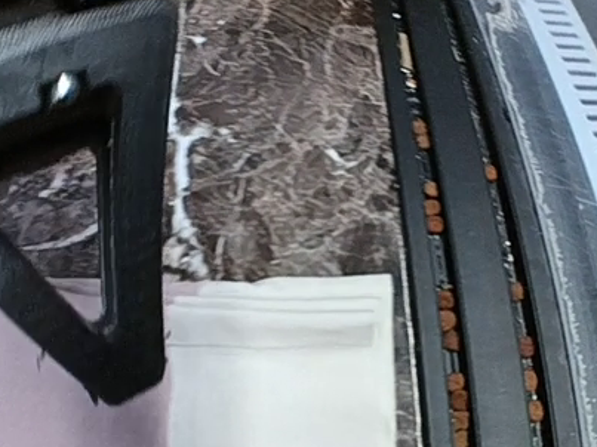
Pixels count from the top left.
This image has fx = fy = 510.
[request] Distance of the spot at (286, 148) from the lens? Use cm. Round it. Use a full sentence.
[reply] From the viewpoint of this photo, the spot at (286, 148) is 23 centimetres away.
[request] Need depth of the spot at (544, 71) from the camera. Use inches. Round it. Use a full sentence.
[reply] The spot at (544, 71) appears at a camera distance of 9 inches.
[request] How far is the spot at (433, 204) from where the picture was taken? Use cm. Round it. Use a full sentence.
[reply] The range from the camera to the spot at (433, 204) is 21 centimetres.
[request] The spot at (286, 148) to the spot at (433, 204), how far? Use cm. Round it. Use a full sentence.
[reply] The Euclidean distance from the spot at (286, 148) to the spot at (433, 204) measures 7 centimetres.
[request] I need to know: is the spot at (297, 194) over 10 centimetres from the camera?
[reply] Yes.
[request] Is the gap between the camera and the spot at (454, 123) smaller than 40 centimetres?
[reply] Yes.
